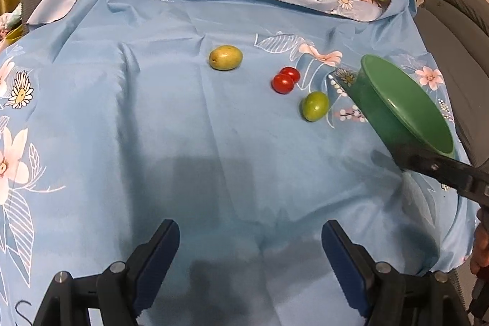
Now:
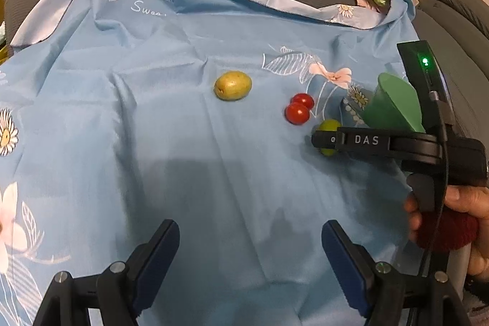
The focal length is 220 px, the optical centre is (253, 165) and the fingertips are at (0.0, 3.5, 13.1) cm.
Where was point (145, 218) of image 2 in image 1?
[136, 156]
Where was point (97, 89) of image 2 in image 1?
[106, 53]
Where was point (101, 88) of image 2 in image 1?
[109, 53]
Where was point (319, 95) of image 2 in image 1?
[306, 70]
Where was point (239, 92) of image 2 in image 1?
[229, 62]
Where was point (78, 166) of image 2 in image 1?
[84, 113]
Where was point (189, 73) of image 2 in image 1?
[187, 45]
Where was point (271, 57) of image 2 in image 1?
[263, 36]
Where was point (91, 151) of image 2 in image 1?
[97, 100]
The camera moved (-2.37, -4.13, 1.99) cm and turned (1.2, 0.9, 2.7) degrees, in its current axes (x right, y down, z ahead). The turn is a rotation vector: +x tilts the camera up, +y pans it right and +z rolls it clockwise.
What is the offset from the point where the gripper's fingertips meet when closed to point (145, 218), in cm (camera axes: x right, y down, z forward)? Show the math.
Same point in image 1: (136, 156)
Lens distortion: too large to triangulate
Depth by eye ≈ 15.3 cm
Right of the camera ≈ -8.4 cm
Down from the camera ≈ 4.1 cm
Offset = (right, down, depth) - fingertips = (-8.4, 4.1, 15.3) - (0.0, 3.5, 13.1) = (-8.4, 0.6, 2.2) cm
Between the fingers? no
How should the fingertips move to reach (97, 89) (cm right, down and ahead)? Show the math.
Same point in image 1: (106, 53)
Lens distortion: too large to triangulate
Depth by eye ≈ 17.3 cm
Right of the camera ≈ -16.0 cm
Down from the camera ≈ -7.8 cm
Offset = (right, down, depth) - fingertips = (-16.0, -7.8, 17.3) - (0.0, 3.5, 13.1) = (-16.0, -11.3, 4.2) cm
Between the fingers? no
